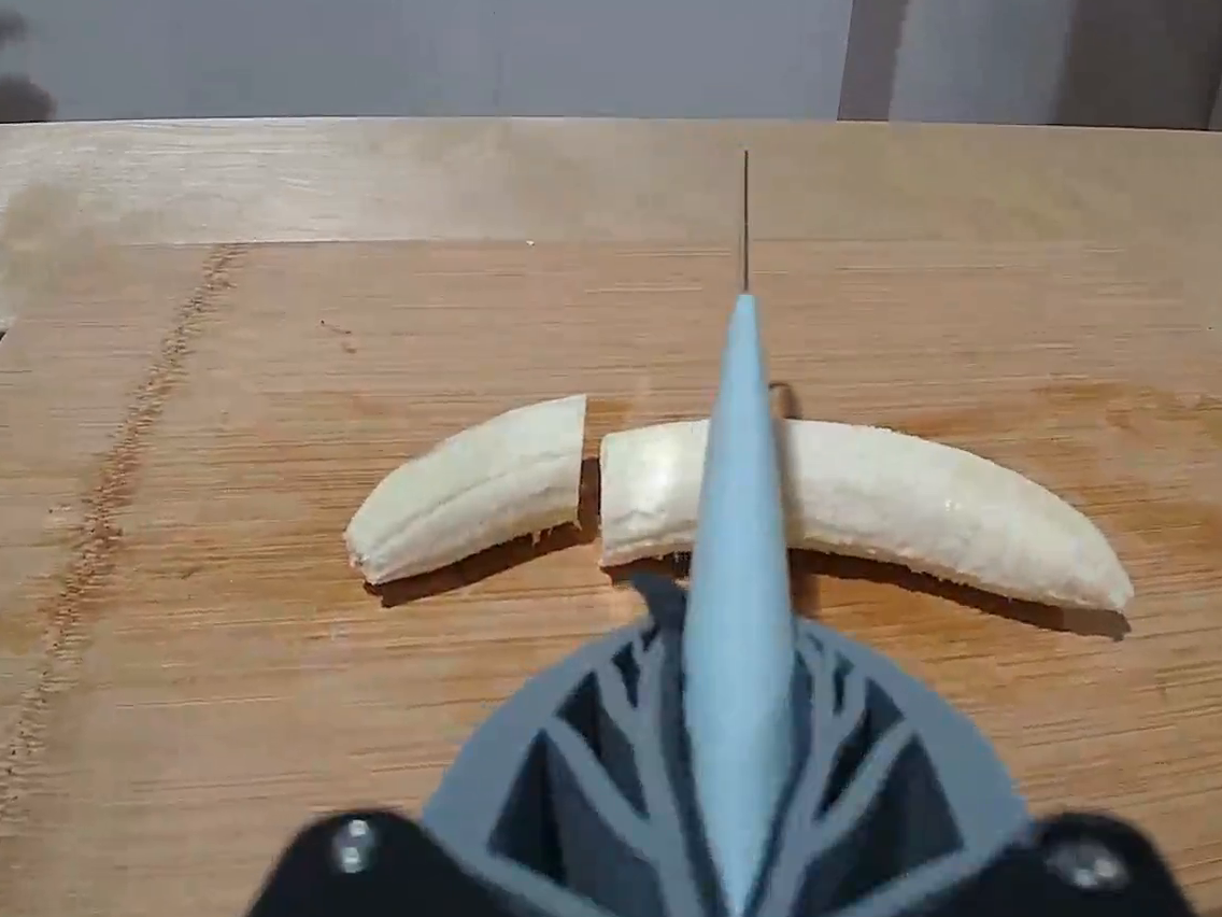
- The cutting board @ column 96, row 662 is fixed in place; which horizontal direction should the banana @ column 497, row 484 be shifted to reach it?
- Left
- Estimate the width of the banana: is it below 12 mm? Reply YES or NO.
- NO
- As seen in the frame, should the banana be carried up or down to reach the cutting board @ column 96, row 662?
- Down
